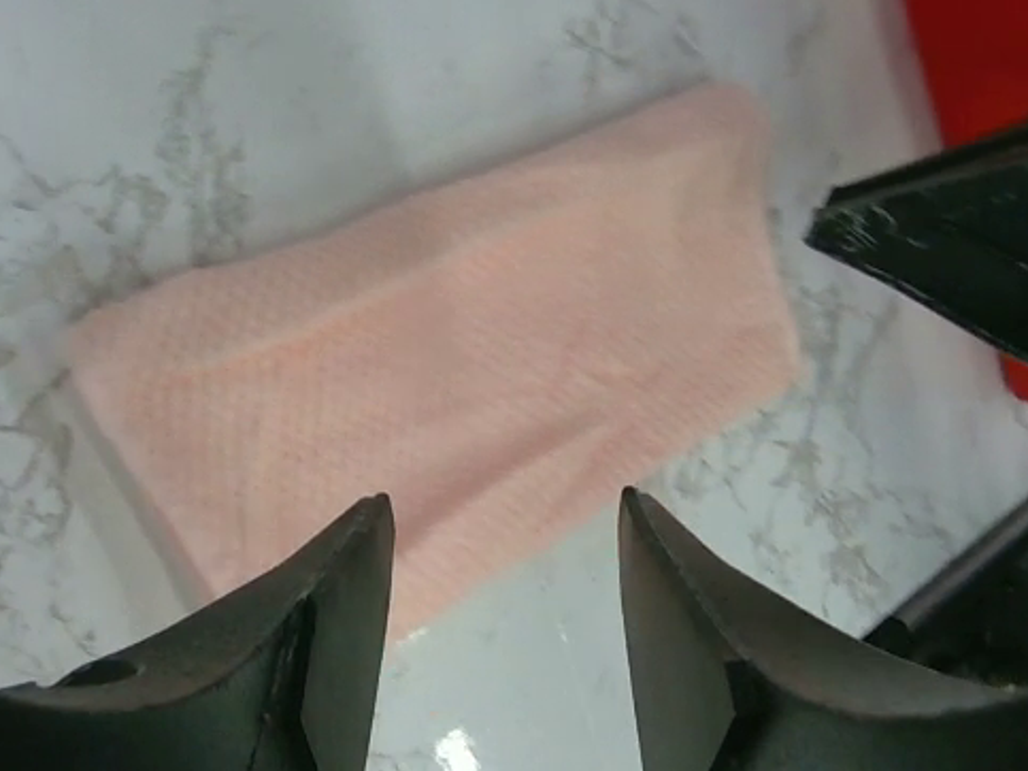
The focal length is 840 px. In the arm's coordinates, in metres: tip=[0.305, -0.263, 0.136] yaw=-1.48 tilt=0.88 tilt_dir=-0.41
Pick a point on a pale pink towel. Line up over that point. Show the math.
Pale pink towel: pixel (501, 346)
Spot straight below the gripper: (292, 419)
Offset right in the image ≈ 0.073 m
Offset up in the image ≈ 0.020 m
Image right, in the arm's axes = (cos(yaw), sin(yaw)) = (cos(-1.48), sin(-1.48)) = (0.091, -0.996)
Image up, in the arm's axes = (-sin(yaw), cos(yaw)) = (0.996, 0.091)
Move = offset right × image right + offset up × image up = 0.073 × (0.091, -0.996) + 0.020 × (0.996, 0.091) = (0.027, -0.071) m
Goal = tip + move = (0.305, -0.263) + (0.027, -0.071) = (0.332, -0.334) m
Distance to move = √(0.027² + (-0.071)²) = 0.076 m
Lined up already (within 0.02 m)? 0.076 ≥ 0.02, so no
